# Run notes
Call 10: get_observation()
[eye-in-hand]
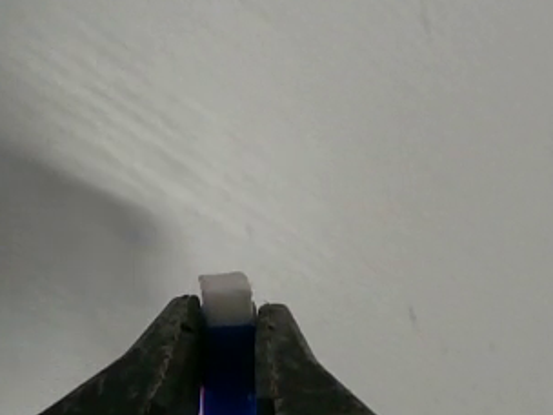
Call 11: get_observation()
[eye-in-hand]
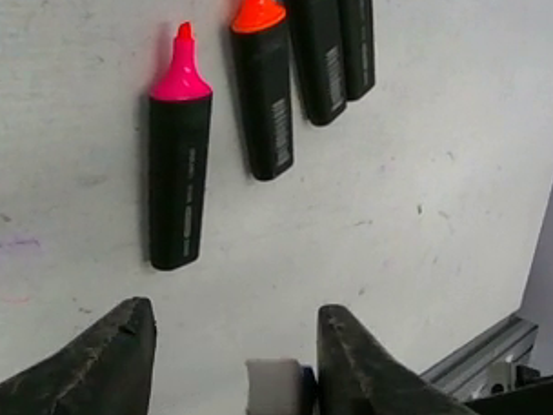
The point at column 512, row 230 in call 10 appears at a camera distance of 8.8 inches.
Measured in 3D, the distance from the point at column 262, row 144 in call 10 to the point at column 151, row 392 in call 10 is 3.9 inches.
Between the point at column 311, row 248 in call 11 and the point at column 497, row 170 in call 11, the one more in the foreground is the point at column 311, row 248 in call 11.
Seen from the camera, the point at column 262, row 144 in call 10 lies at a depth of 7.2 inches.
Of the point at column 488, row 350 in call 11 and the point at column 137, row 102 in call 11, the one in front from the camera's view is the point at column 137, row 102 in call 11.
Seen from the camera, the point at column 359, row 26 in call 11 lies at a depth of 13.5 inches.
